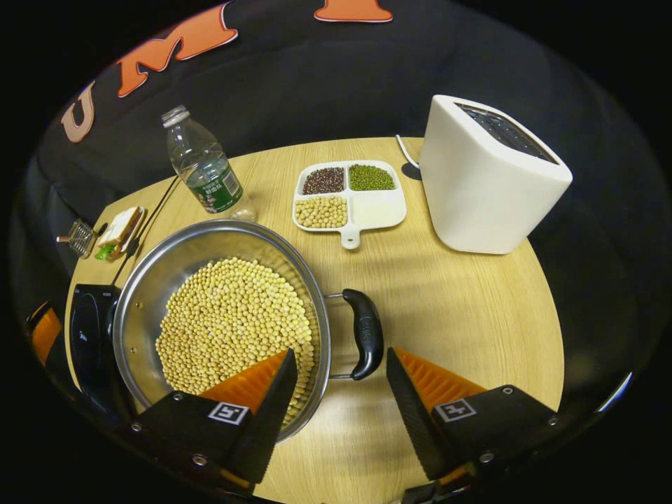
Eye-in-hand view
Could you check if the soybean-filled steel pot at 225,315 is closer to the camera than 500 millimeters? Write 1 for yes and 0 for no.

1

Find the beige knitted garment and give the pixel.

No beige knitted garment in view, so I can't say.

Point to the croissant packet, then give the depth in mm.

I can't find the croissant packet in this picture.

